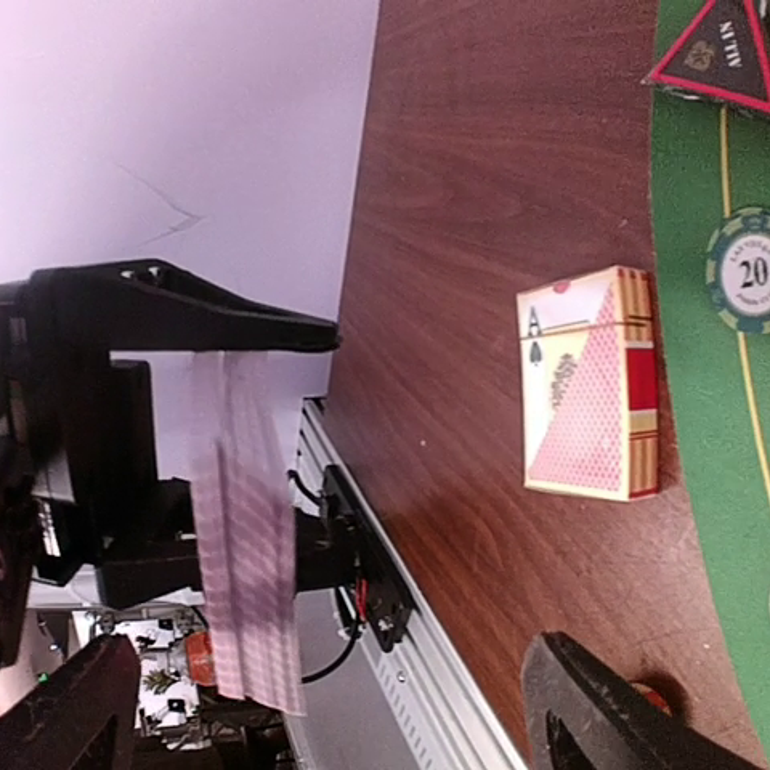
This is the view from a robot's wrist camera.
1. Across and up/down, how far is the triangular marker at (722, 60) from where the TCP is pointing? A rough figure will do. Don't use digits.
right by five inches / up by five inches
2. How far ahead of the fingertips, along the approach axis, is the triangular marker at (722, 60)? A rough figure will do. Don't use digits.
four inches
